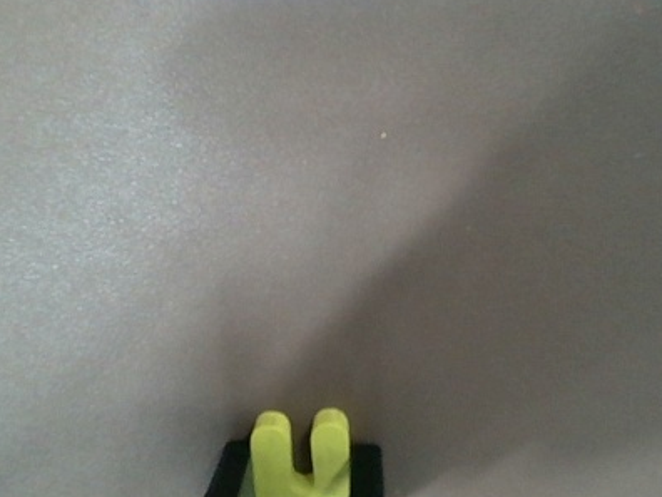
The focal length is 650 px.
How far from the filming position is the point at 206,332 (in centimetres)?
15.3

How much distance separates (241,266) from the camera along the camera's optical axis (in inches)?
5.85

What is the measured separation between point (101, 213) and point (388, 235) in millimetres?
65

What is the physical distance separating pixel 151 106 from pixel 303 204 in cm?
3.9

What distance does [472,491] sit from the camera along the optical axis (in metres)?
0.160

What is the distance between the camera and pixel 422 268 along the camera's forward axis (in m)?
0.147

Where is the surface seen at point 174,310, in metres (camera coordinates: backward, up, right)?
(-0.152, -0.014, -0.036)

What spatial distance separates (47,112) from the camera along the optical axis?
0.142 meters

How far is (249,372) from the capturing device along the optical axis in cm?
15.5

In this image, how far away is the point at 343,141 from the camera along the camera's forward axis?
14.1cm

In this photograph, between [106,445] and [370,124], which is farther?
[106,445]

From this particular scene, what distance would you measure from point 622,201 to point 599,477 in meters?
0.069

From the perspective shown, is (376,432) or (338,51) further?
(376,432)

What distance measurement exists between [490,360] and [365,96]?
0.221 feet

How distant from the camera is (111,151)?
5.66 inches

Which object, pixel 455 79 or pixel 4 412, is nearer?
pixel 455 79

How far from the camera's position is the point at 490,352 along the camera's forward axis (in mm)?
151

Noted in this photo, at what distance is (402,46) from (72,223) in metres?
0.083

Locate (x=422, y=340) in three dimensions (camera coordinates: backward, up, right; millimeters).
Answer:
(-151, -21, 21)

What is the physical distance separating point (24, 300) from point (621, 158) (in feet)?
0.458

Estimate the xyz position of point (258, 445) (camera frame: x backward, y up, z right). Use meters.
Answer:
(-0.151, -0.046, -0.017)
